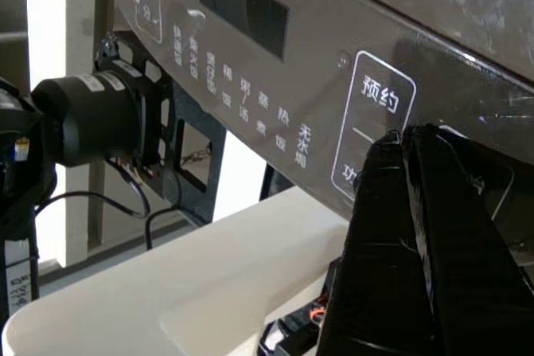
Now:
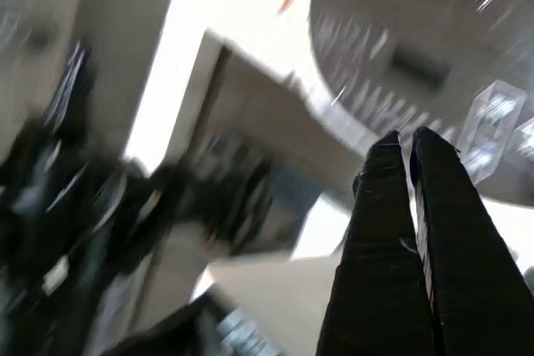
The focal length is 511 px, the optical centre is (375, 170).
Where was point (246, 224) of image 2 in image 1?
[161, 152]
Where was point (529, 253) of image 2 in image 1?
hidden
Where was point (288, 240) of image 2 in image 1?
[210, 164]
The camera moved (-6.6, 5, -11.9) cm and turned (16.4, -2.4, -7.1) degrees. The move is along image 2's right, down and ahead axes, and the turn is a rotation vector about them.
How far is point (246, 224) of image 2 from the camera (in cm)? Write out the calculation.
Match in image 1: (161, 152)
Lens distortion: small
Without the rotation = (161, 152) rotated by (-16.4, 2.4, 7.1) degrees = (176, 274)
Shift in x = 176 - 246 = -70 px
Pixels from centre = 176 - 375 = -199 px
Depth = (focal length * move right - pixels from centre * move ahead) / shift = (511 * (-6.6) - (-199) * (-11.9)) / (-70) = (-3372.6 - 2368.1) / (-70) = -5740.7 / (-70) = 82.0 cm
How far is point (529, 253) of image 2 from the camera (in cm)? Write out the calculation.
Match in image 1: hidden, so can't triangulate
Estimated depth ~ 42.8 cm
